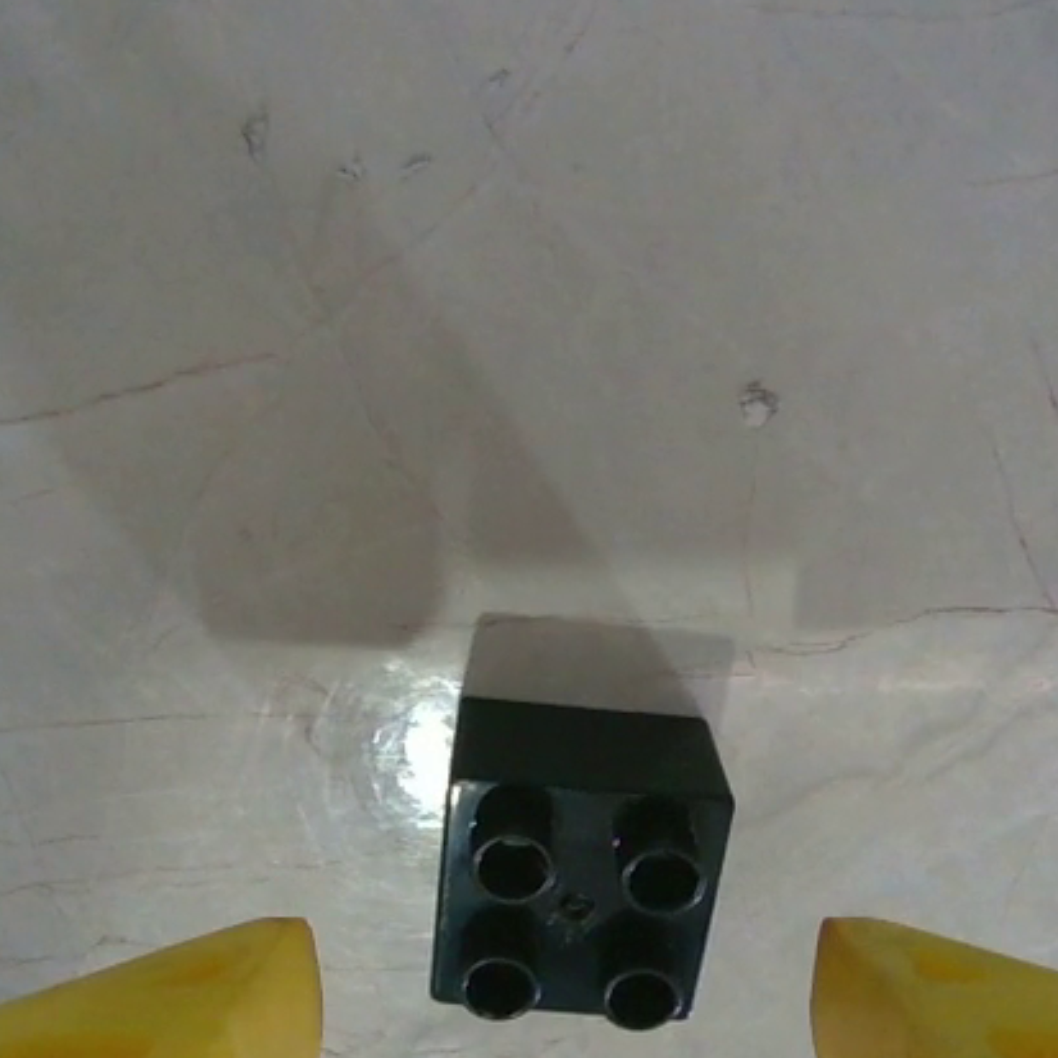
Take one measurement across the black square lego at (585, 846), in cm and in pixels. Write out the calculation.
True span ≈ 3.6 cm
Endpoints: (570, 1013), (598, 709)
Span in the image = √((598 - 570)² + (1013 - 709)²) = 305 px
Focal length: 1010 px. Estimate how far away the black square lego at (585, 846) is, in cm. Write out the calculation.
Distance from the camera = focal length × true span / span in the image = 1010 × 3.6 / 305 = 11.9 cm
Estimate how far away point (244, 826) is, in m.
0.131
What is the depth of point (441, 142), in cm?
10.3
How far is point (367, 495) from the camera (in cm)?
11.6
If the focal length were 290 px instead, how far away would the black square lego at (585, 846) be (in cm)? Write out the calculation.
Distance from the camera = focal length × true span / span in the image = 290 × 3.6 / 305 = 3.4 cm
